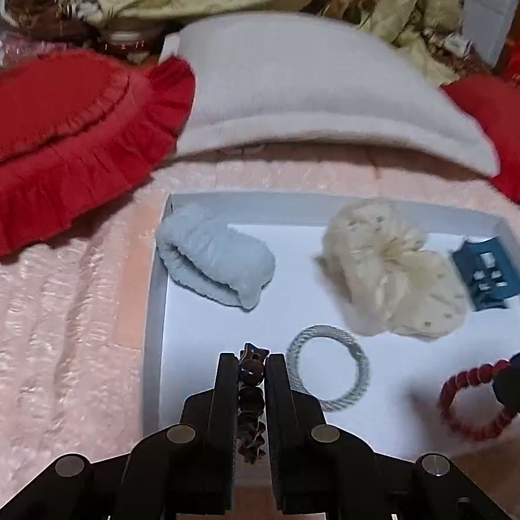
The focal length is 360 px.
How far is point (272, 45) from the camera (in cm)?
33.6
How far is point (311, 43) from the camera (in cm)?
33.9
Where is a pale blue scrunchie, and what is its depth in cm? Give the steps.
Position in the image: (209, 258)
Opposite edges: (158, 227), (263, 287)
Size in the image = sqrt((263 - 158)^2 + (287 - 227)^2) = 121 px
Physical size ≈ 7.9 cm
Distance from the camera = focal length * physical size / size in the image = 360 * 7.9 / 121 = 23.5 cm
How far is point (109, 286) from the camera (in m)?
0.245
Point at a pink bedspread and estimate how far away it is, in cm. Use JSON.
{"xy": [30, 345], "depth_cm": 22.0}
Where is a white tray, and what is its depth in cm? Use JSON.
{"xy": [189, 329], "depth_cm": 24.0}
